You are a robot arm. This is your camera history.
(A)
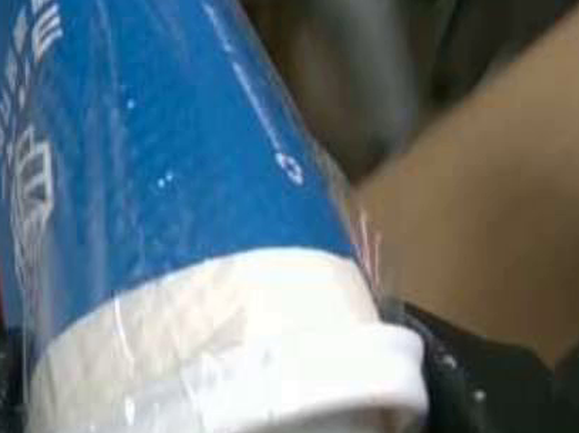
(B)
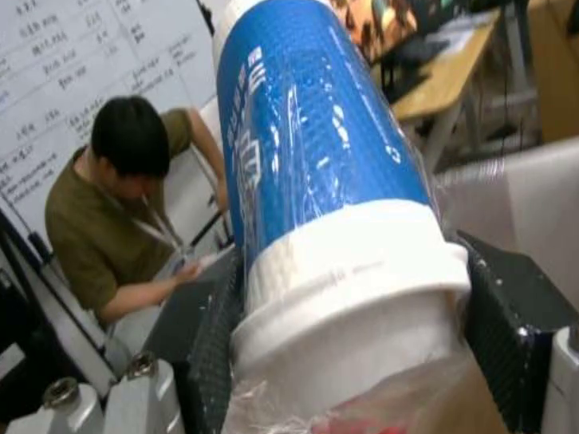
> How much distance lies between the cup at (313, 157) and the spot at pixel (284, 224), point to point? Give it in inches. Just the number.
0.7
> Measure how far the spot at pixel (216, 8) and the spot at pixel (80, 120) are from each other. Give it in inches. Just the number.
41.0
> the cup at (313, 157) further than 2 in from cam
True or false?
true
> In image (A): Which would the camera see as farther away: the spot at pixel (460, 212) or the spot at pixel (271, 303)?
spot at pixel (460, 212)
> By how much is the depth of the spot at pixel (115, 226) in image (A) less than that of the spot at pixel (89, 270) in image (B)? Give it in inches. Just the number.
43.7
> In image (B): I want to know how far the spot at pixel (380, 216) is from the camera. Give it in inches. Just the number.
3.8
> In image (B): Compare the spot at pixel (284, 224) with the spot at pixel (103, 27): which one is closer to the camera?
spot at pixel (284, 224)
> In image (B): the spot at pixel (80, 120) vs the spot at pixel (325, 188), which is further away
spot at pixel (80, 120)
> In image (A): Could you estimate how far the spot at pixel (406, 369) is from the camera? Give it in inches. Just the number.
4.2
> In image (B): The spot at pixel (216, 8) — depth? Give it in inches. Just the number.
102.6
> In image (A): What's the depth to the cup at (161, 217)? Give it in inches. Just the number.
4.3
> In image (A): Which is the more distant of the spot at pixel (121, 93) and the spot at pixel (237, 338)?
spot at pixel (121, 93)
